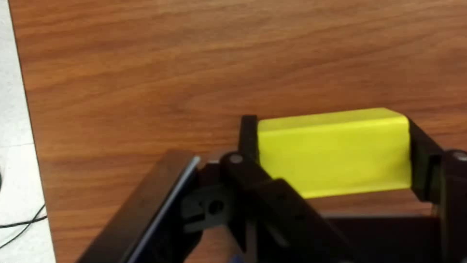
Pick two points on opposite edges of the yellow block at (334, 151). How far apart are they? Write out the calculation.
True size ≈ 3.6 cm
Edge pixels: (331, 112), (339, 195)
Size in pixels = sqrt((339 - 331)^2 + (195 - 112)^2) = 83 px
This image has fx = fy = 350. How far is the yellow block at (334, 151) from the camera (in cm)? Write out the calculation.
Depth = focal length * true size / size in pixels = 350 * 3.6 / 83 = 15.2 cm
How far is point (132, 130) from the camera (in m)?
0.19
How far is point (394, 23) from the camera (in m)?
0.18
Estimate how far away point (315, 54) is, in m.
0.18
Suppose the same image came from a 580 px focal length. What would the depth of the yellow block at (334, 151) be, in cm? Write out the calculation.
Depth = focal length * true size / size in pixels = 580 * 3.6 / 83 = 25.2 cm
